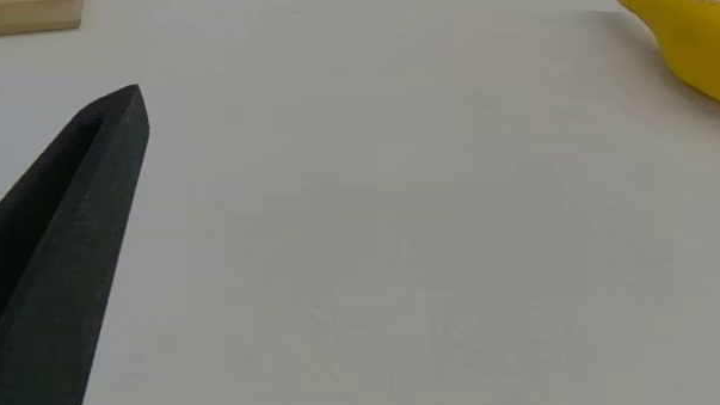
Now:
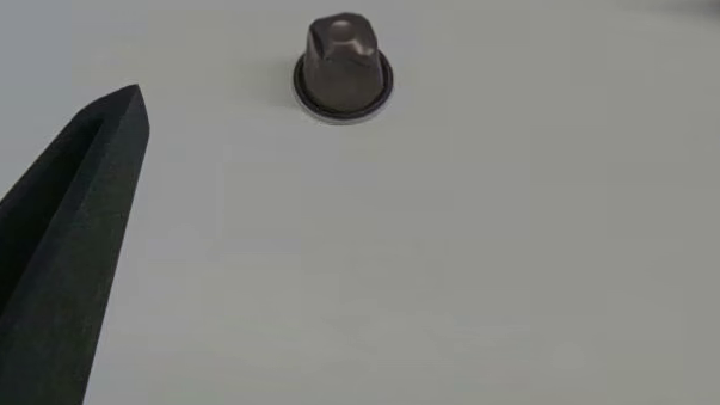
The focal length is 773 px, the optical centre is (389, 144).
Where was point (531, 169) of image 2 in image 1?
out of view
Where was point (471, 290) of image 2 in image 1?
out of view
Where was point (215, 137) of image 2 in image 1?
out of view
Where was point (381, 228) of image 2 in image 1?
out of view
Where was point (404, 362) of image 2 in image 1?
out of view
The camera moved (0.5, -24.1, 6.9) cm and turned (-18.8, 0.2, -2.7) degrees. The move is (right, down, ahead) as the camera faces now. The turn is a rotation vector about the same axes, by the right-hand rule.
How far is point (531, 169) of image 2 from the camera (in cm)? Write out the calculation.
Match in image 1: out of view, so can't triangulate
Depth ≈ 26.1 cm
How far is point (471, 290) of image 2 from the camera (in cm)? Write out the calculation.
Match in image 1: out of view, so can't triangulate
Depth ≈ 23.9 cm
